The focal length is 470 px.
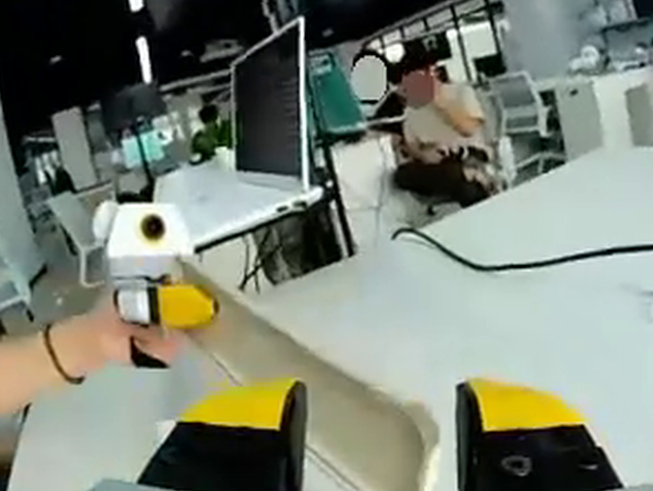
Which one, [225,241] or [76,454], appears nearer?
[76,454]

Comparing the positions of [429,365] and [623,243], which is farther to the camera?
[623,243]

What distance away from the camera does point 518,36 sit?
4.50 m

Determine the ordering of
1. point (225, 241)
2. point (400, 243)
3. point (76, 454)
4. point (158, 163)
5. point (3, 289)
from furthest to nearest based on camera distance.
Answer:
point (158, 163) > point (3, 289) > point (400, 243) > point (225, 241) > point (76, 454)

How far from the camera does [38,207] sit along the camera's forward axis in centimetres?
406.7

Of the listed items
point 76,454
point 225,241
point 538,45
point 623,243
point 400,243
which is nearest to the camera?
point 76,454

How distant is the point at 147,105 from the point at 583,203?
3923mm

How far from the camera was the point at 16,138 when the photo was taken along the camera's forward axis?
12.935ft

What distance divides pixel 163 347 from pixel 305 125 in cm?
36.0

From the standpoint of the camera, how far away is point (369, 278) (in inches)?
24.28

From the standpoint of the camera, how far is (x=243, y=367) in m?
0.23

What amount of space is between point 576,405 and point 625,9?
500.4 centimetres

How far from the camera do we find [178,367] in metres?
0.50

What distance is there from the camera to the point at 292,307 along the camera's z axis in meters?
0.59

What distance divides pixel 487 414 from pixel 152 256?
0.32 m

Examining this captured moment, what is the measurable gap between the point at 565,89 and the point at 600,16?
2127 mm

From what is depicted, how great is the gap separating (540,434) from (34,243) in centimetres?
477.8

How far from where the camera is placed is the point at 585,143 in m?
2.73

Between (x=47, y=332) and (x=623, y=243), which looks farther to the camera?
(x=623, y=243)

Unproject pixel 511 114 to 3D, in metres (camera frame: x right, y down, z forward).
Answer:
(1.335, -0.929, 3.091)

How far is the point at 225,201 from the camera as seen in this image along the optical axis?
29.40 inches

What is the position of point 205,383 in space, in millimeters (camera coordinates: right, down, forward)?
(-124, 142, 453)

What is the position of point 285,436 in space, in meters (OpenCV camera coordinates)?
(-0.009, 0.039, 0.089)
